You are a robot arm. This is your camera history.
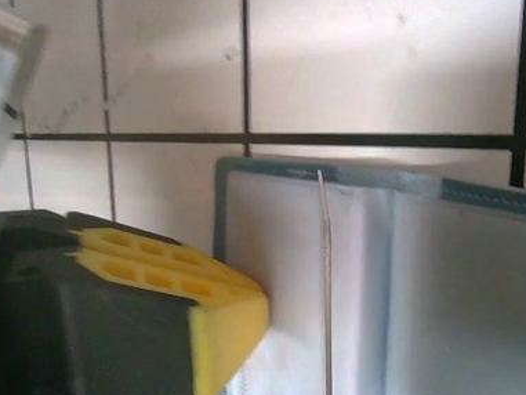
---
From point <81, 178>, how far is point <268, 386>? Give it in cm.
16.5
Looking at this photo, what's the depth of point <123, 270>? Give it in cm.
16.4
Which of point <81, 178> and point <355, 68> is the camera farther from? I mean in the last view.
point <81, 178>
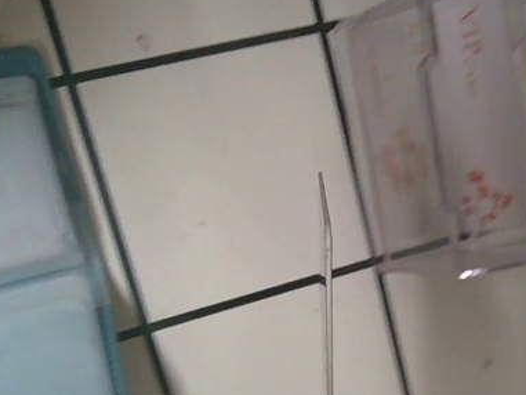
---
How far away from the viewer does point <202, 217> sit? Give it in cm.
22.3
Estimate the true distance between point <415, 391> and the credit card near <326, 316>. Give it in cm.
5.7
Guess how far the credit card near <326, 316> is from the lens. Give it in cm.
22.8
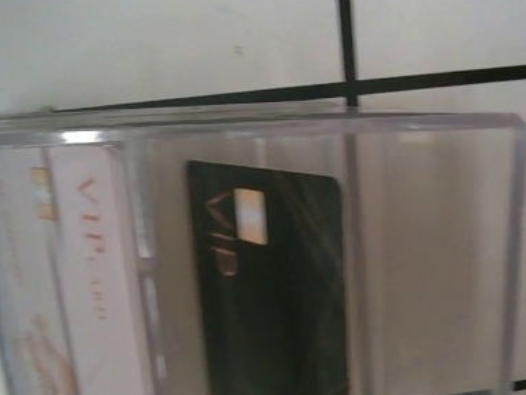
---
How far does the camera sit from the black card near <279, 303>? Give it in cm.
10.7
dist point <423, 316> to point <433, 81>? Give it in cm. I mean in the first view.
6.3
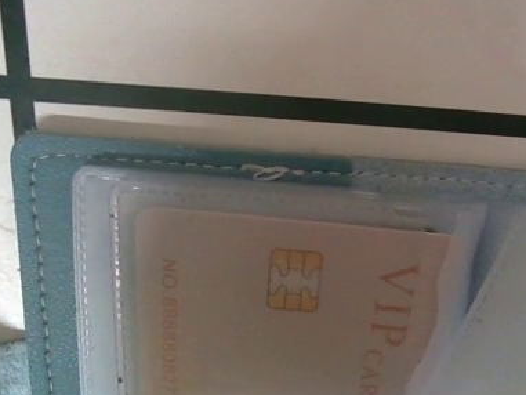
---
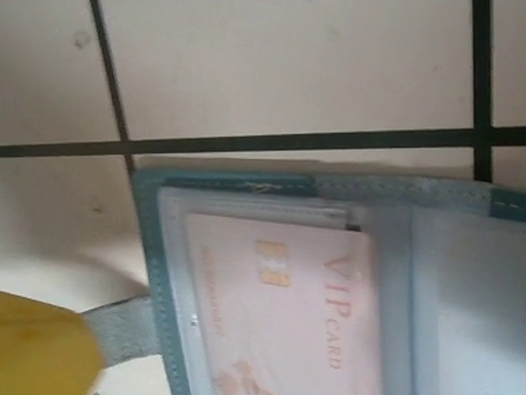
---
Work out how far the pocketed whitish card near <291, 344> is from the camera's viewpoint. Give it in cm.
13.7
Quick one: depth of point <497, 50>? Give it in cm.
10.4
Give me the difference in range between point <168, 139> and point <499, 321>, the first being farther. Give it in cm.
3.7
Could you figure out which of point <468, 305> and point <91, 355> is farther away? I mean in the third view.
point <468, 305>
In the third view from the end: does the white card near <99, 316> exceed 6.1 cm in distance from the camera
yes
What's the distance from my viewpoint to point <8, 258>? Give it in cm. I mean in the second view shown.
20.3
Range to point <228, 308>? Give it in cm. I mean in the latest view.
14.6
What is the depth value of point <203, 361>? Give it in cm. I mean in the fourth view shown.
9.3
